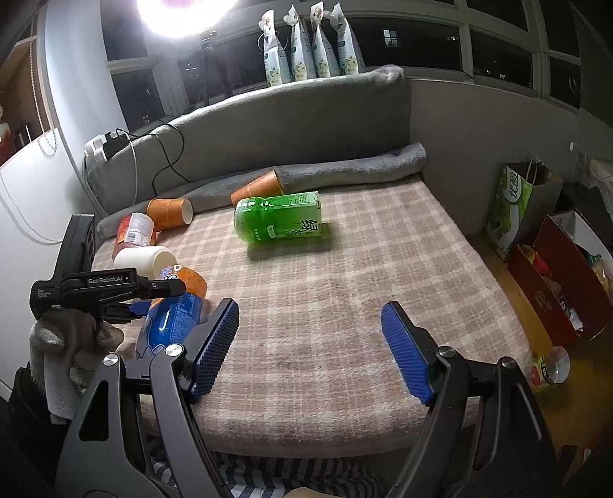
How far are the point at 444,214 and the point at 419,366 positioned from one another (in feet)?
1.018

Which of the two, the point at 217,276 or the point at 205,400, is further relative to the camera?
the point at 217,276

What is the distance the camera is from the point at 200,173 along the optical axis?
0.468 metres

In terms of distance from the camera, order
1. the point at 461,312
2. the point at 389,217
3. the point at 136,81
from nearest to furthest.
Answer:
the point at 461,312 < the point at 389,217 < the point at 136,81

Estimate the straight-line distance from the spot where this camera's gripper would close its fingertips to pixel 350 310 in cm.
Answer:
12.2

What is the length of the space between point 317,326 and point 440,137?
17.76 inches

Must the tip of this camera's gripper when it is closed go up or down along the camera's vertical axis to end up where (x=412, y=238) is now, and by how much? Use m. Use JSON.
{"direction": "up", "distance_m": 0.042}

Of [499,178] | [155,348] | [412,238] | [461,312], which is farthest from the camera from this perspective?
[499,178]

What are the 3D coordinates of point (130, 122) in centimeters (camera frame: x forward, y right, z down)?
(72.2, -78.5, -53.0)

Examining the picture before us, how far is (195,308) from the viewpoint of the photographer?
232 mm

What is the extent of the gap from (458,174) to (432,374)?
1.815 feet

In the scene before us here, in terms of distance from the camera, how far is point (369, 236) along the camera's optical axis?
32.0cm

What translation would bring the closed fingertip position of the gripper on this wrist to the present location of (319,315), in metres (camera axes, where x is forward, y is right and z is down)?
(0.112, 0.011, 0.041)

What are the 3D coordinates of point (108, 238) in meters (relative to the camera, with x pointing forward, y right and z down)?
(0.502, -0.575, -0.011)

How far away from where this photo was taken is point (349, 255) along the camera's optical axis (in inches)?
11.85

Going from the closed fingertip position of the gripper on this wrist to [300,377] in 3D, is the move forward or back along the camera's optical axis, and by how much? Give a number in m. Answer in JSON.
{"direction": "forward", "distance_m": 0.064}

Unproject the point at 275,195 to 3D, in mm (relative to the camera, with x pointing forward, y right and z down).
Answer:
(367, -52, -74)

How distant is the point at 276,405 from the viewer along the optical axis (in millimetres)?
174

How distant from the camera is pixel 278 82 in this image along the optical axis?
0.492 metres

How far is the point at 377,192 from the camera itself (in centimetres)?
39.7

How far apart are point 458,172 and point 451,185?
3.9 cm

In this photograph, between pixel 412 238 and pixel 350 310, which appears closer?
pixel 350 310

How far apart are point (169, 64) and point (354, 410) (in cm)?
147.7

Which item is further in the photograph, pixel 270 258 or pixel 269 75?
pixel 269 75

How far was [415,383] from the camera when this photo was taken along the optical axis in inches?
2.74

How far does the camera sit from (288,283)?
11.26 inches

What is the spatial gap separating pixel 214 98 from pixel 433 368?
54.14 inches
